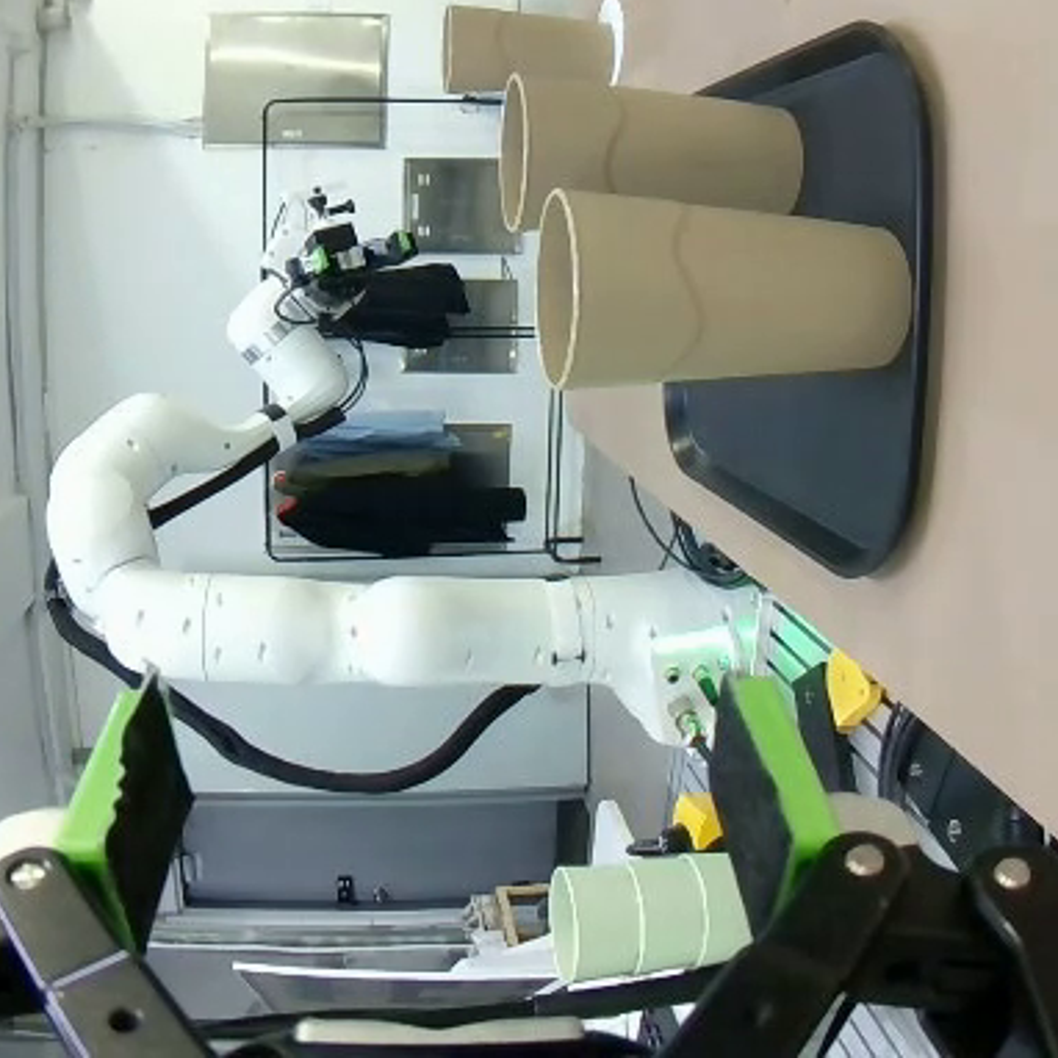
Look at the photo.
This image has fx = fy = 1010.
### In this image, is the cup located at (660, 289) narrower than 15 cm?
Yes

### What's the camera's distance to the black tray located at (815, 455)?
I'd estimate 50.7 cm.

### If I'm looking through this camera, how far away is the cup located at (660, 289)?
It's roughly 38.9 cm from the lens.

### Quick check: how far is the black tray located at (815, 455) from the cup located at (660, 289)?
Around 17.8 cm.

